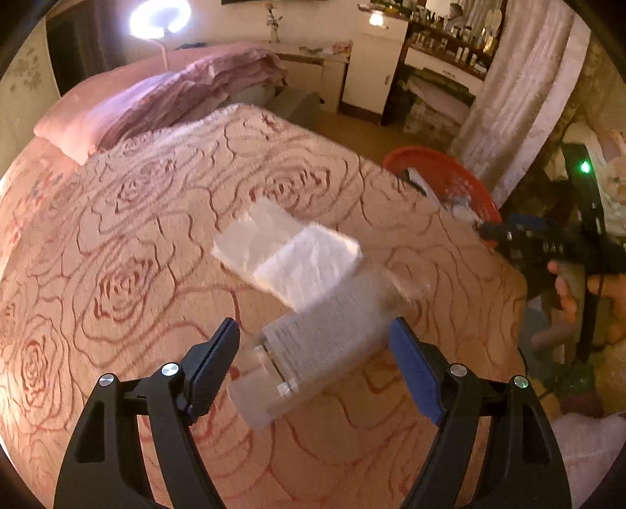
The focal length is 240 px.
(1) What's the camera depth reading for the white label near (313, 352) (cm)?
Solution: 10.9 cm
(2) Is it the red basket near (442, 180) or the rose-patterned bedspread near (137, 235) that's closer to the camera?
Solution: the rose-patterned bedspread
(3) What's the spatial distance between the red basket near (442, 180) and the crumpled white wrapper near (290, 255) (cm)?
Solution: 34.9 cm
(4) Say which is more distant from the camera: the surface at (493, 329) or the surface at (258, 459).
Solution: the surface at (493, 329)
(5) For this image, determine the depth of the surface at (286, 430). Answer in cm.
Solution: 11.1 cm
